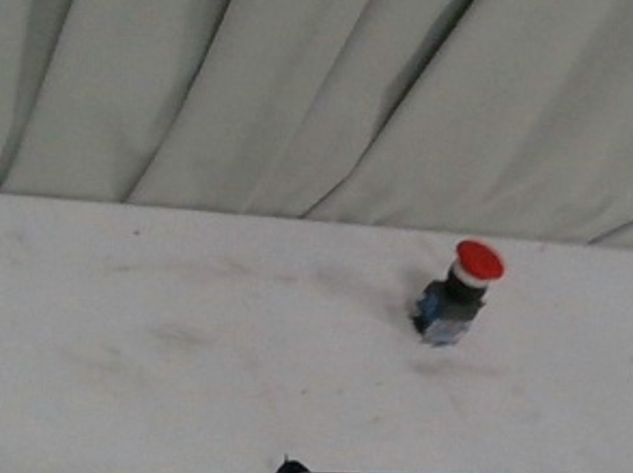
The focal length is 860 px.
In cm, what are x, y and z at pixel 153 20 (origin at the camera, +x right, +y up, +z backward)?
(-9.0, 11.9, -48.9)

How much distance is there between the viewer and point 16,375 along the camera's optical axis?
459 millimetres

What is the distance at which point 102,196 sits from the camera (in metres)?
0.592

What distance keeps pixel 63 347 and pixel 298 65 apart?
21.4cm

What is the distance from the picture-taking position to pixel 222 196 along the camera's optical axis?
2.024ft

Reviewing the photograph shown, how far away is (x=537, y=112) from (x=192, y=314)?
0.294 meters

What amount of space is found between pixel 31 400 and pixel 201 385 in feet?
0.325

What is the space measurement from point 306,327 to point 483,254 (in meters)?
0.132

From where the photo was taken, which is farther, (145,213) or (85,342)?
(145,213)

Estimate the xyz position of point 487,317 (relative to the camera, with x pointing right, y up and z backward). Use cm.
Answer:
(13.5, -6.4, -67.0)

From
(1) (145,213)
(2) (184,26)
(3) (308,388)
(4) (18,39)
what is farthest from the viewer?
(1) (145,213)

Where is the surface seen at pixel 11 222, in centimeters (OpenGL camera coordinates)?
(-19.0, 0.8, -54.6)

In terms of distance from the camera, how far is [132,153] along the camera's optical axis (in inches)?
22.32

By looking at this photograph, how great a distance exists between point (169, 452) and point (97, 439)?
3.8cm

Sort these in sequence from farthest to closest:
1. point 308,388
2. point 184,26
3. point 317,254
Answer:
1. point 317,254
2. point 308,388
3. point 184,26

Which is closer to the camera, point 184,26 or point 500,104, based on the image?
point 184,26

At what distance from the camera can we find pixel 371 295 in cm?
64.0

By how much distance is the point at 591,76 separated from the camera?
2.094 feet

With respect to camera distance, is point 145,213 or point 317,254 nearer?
point 145,213

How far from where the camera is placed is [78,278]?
534 millimetres

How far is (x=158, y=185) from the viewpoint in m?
0.594

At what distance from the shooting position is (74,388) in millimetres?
467

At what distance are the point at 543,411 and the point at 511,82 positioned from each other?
0.236 meters
